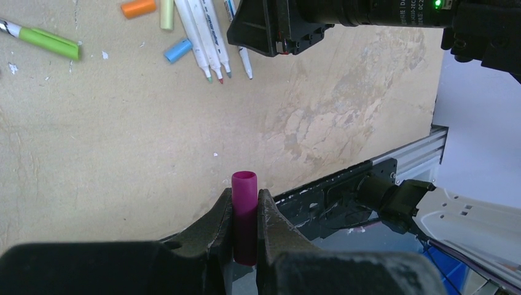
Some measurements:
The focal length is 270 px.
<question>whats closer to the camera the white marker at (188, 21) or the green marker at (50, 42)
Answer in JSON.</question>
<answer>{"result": "green marker"}</answer>
